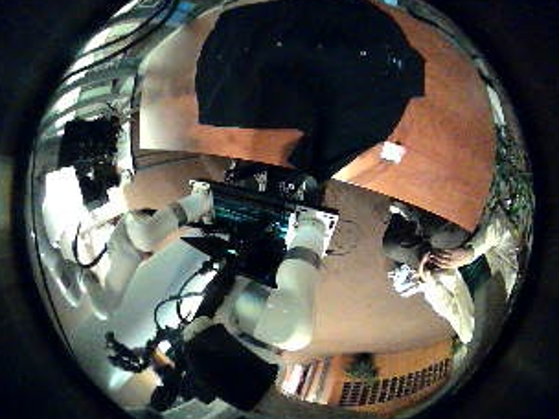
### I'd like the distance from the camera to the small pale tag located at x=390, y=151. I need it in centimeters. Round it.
It's 23 centimeters away.

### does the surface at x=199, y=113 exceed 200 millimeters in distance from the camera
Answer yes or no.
Yes.

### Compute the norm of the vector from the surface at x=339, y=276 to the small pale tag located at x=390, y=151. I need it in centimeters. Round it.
Somewhere around 147 centimeters.

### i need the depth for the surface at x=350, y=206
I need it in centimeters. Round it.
It's 103 centimeters away.

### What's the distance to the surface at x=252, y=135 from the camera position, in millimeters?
318 millimeters from the camera.

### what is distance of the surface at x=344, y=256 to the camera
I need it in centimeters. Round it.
Around 123 centimeters.

